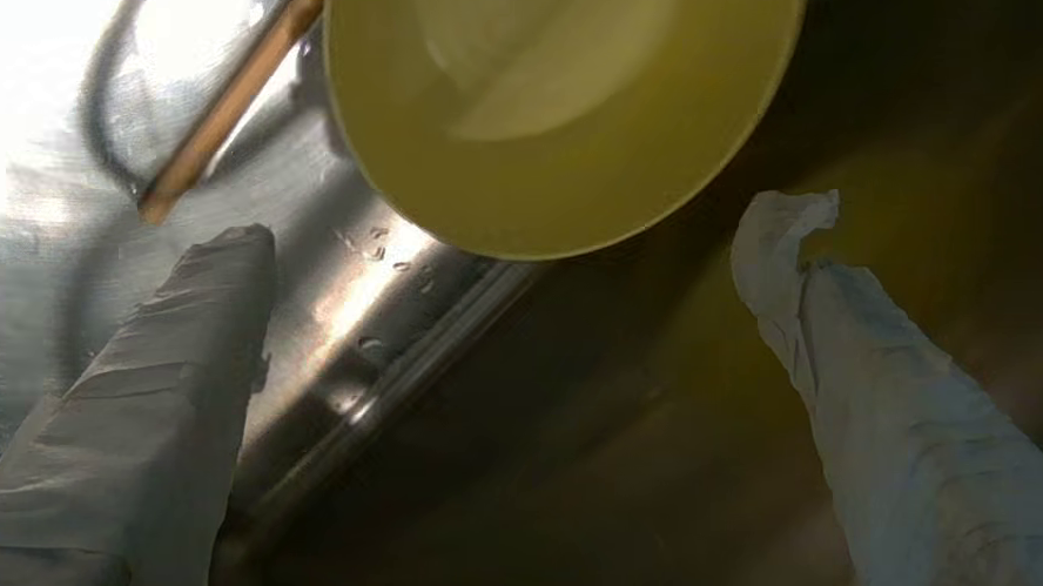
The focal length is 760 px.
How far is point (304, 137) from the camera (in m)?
0.23
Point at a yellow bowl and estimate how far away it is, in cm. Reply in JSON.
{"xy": [563, 64], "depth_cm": 22.4}
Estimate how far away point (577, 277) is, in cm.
25.0
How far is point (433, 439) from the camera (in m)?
0.27
